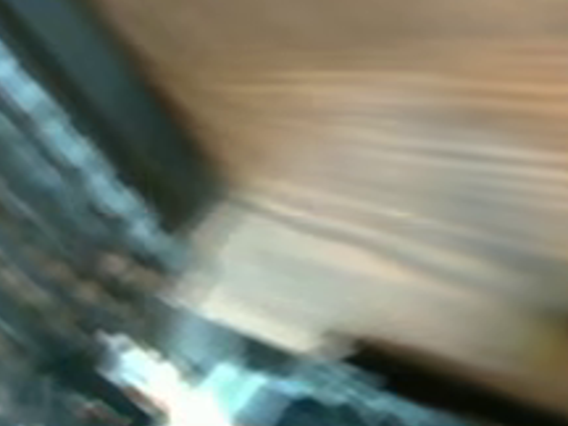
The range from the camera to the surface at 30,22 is 420 mm.
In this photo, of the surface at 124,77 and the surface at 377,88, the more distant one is the surface at 124,77.
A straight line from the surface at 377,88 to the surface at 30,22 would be 194 mm long.
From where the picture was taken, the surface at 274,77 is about 360 mm away.
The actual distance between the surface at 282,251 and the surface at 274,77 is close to 174 mm.
